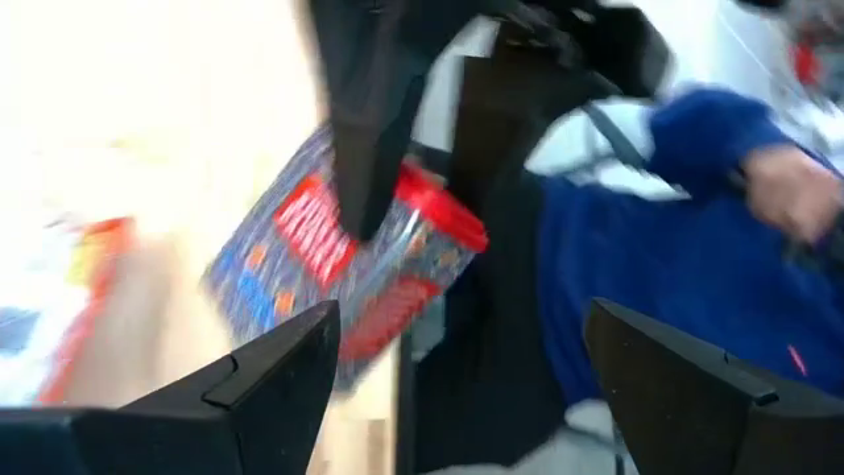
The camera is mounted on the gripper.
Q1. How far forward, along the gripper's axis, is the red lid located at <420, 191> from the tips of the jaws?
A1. 0.019 meters.

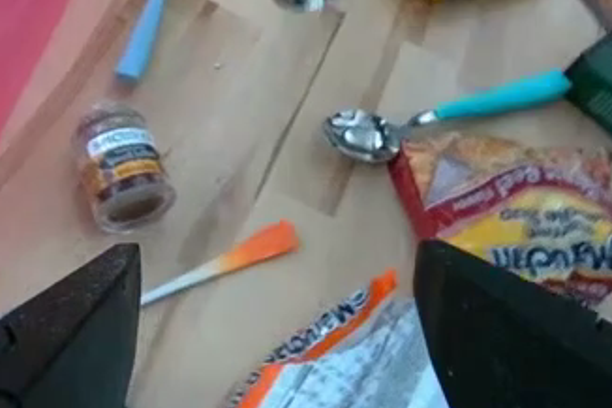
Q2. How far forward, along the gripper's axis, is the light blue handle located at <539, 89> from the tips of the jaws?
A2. 0.299 meters.

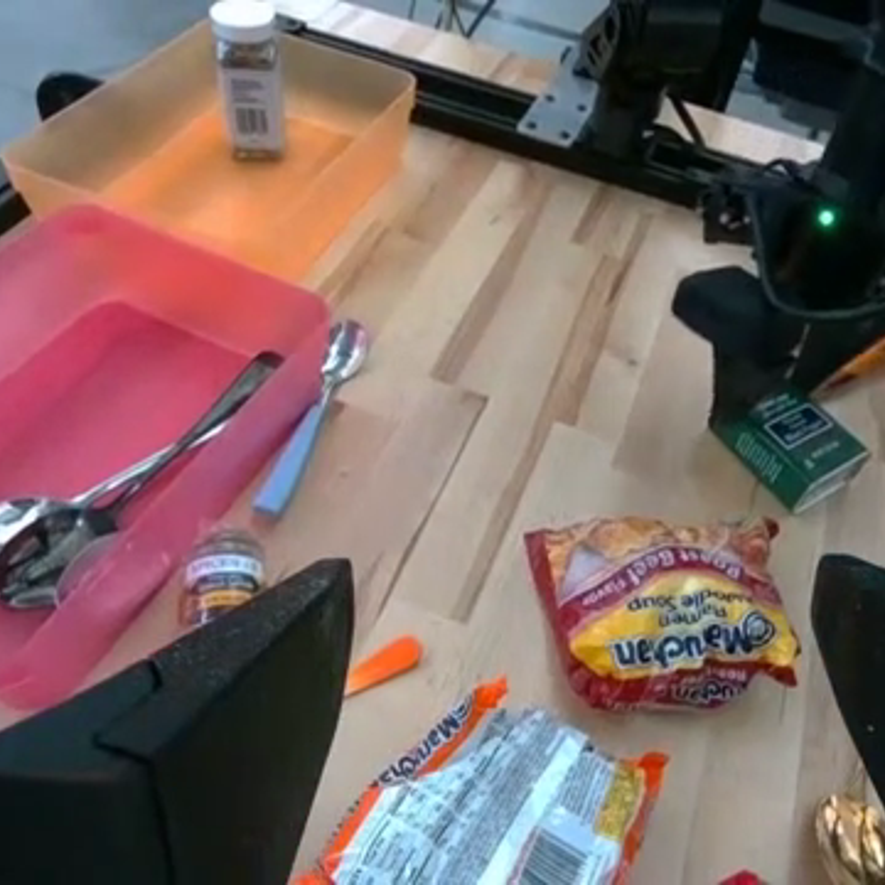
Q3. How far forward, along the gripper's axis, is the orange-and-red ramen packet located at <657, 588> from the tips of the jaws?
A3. 0.250 meters.

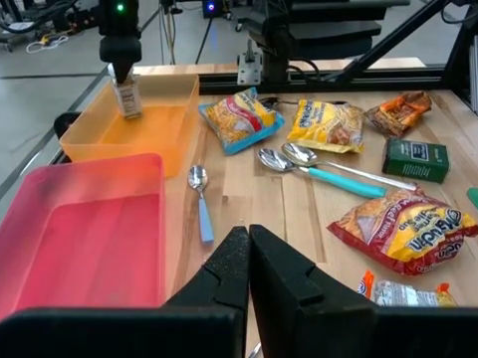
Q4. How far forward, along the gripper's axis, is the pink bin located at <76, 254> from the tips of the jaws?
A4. 0.259 meters.

